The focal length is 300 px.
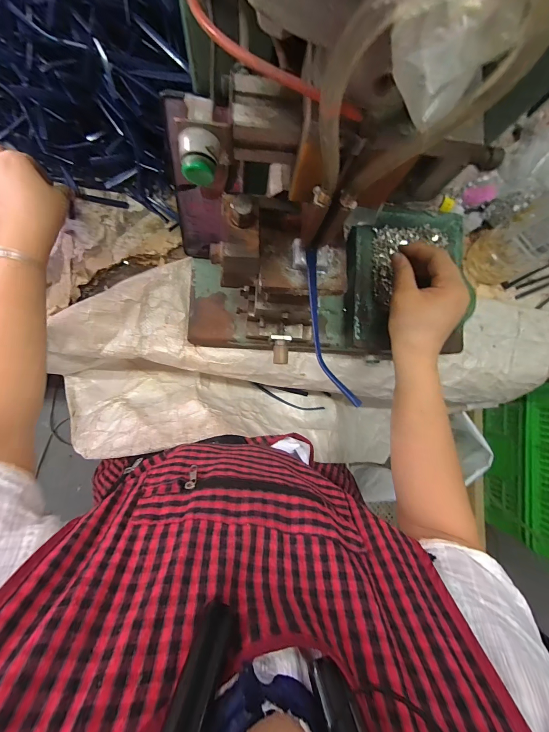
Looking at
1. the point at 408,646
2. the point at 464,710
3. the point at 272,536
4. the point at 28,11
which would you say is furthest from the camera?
the point at 28,11

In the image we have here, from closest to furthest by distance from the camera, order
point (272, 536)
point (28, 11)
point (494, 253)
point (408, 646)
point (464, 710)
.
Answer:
point (464, 710), point (408, 646), point (272, 536), point (28, 11), point (494, 253)

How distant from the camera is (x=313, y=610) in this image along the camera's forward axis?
0.696 feet

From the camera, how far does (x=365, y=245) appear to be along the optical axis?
42.1 cm

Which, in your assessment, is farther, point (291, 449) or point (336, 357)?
point (336, 357)

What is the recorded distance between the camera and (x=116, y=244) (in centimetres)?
44.5

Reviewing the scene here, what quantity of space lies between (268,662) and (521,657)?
174 mm

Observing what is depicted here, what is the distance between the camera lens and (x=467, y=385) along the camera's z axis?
56.1cm

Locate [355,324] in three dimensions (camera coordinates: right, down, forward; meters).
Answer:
(0.108, -0.057, 0.405)

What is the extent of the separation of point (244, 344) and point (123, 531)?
250 millimetres

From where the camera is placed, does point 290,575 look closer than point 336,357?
Yes

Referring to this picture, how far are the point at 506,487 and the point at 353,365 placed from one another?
196.0 cm

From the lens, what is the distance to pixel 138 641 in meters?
0.174

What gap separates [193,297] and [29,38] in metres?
0.293

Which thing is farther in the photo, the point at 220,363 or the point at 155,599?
the point at 220,363

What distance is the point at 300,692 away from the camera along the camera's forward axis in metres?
0.161

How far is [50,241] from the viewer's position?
1.066 ft

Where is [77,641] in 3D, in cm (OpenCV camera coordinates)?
(-11.3, 15.7, 17.1)

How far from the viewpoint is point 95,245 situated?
0.441m

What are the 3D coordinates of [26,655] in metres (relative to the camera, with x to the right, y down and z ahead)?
(-0.132, 0.153, 0.157)

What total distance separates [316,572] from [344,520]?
0.220 feet

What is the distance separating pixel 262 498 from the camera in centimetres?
27.7

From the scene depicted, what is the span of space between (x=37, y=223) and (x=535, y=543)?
223.8cm
